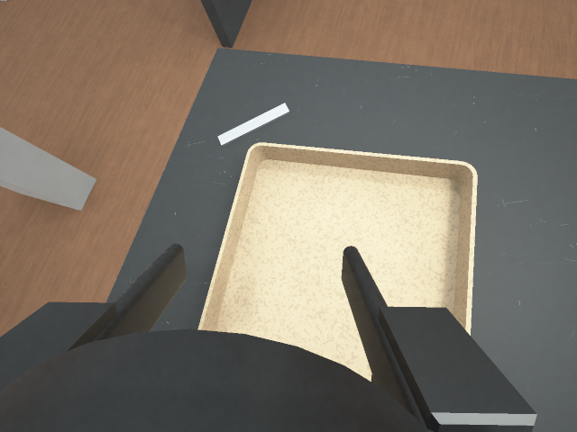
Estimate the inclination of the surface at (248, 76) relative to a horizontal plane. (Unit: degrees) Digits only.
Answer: 0
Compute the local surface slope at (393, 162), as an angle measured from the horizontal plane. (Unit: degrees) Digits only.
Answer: 89
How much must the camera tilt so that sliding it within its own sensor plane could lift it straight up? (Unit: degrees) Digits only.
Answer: 69
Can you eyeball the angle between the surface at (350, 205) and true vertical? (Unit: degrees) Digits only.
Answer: 90
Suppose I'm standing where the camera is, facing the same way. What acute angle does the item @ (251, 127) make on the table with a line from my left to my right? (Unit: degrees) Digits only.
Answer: 24
